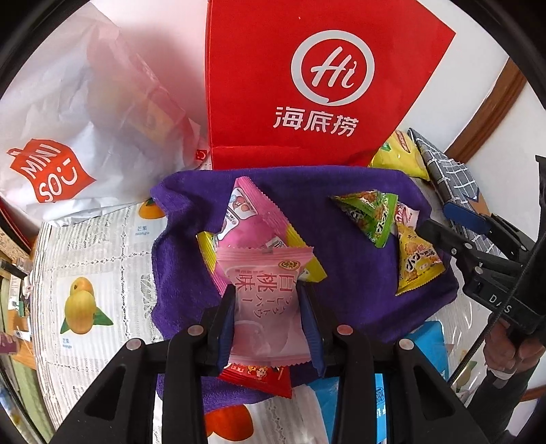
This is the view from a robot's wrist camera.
Of the spot at (146, 327) and the spot at (104, 139), the one in front from the camera's view is the spot at (104, 139).
The depth at the spot at (105, 293) is 16.5 cm.
The spot at (401, 251) sits 21.5 cm from the camera.
Of the spot at (198, 250) and the spot at (338, 180), nearest the camera position is the spot at (198, 250).
